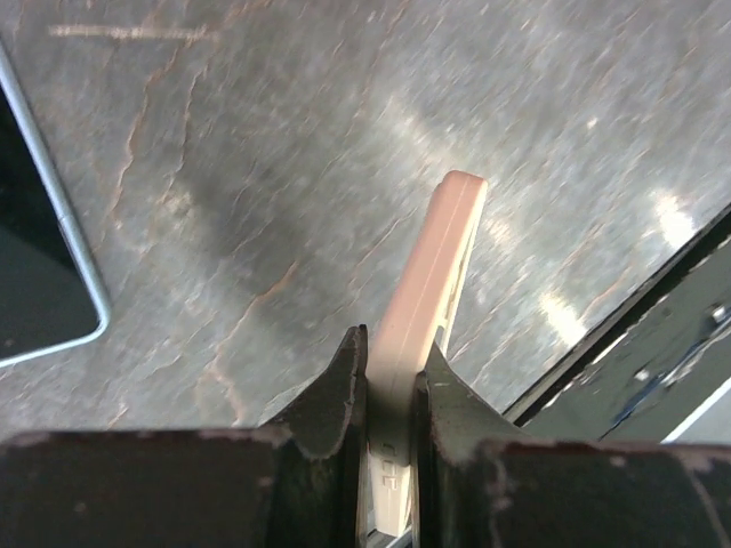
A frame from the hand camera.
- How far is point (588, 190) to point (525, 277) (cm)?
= 7.0
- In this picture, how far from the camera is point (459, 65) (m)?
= 0.268
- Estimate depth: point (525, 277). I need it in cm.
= 31.8
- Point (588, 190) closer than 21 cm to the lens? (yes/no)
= No.
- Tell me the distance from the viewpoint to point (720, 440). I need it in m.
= 0.412
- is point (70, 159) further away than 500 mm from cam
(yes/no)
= No.
